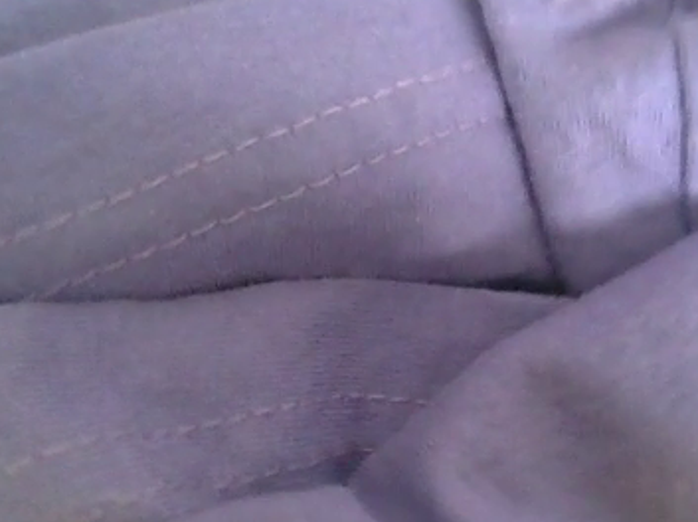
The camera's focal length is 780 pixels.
How far off is the spot at (590, 315) from whoever took this picture, in centimetres?
7.1
How far does the camera sit from the spot at (244, 354), in centimetres?
7.5
I want to know how far the spot at (384, 503) is from the camera. (Unit: centimetres)
6.9
Give me the range from the camera to the spot at (188, 218). (Unit: centimetres)
7.9
